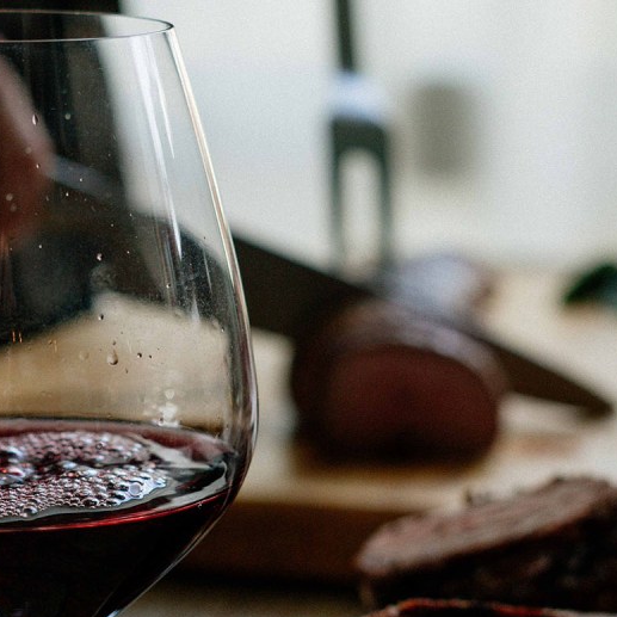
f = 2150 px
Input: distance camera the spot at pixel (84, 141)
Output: 38.6 centimeters
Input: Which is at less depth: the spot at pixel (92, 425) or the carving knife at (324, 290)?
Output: The spot at pixel (92, 425)
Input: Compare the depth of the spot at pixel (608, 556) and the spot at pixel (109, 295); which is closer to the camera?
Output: The spot at pixel (109, 295)
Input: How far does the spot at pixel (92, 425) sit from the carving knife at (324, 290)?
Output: 49.7 centimeters
